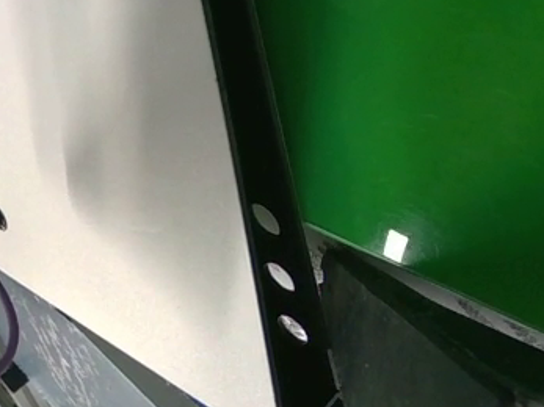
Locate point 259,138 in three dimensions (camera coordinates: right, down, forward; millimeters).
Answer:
(-3, -12, 127)

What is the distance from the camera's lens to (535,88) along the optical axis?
93mm

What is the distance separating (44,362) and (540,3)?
58.0 centimetres

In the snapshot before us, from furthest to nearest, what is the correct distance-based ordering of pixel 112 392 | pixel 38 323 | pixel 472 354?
1. pixel 38 323
2. pixel 112 392
3. pixel 472 354

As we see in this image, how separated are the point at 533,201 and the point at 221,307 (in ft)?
0.212

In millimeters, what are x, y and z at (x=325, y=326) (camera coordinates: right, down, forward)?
(10, 25, 145)

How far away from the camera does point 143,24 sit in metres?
0.116

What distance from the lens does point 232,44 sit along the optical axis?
0.388ft

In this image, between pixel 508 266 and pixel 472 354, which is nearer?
pixel 472 354

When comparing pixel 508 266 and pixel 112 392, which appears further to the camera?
pixel 112 392

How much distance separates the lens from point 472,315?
0.129 metres

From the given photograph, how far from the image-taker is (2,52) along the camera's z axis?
0.513ft

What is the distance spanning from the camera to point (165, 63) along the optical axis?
117 millimetres

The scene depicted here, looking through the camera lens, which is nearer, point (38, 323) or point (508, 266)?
point (508, 266)

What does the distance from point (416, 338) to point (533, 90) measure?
3.7 cm

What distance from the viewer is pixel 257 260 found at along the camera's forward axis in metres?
0.127

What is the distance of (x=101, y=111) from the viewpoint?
138mm

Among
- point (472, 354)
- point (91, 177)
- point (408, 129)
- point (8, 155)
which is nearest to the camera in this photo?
point (472, 354)

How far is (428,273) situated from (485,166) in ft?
0.100

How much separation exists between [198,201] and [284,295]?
2.8cm

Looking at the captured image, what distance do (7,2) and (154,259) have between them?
0.067 metres

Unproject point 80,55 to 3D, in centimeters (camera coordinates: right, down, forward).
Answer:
(-3.9, -3.0, 13.4)

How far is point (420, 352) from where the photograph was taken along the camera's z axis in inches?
3.82
